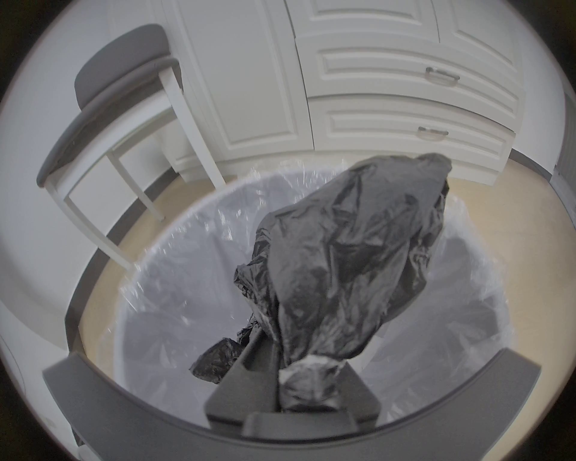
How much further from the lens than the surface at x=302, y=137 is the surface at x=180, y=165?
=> The surface at x=180, y=165 is farther by 22.6 cm.
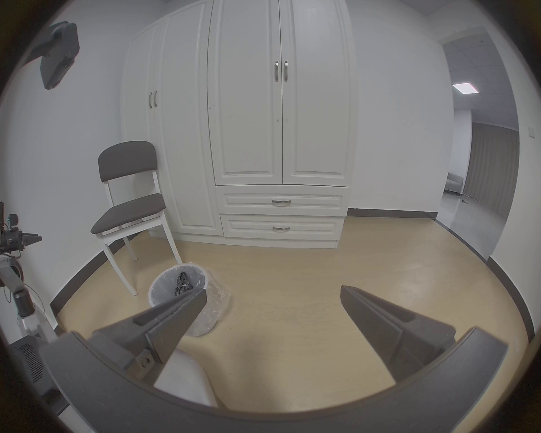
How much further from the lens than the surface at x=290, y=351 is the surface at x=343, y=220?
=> The surface at x=343, y=220 is farther by 43.7 cm.
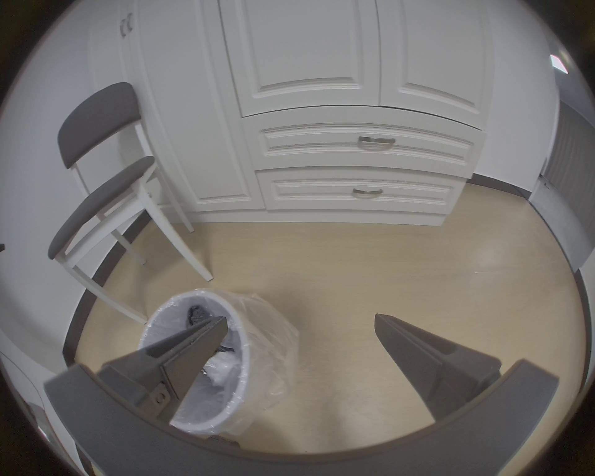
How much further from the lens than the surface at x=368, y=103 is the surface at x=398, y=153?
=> The surface at x=398, y=153 is farther by 7.2 cm.
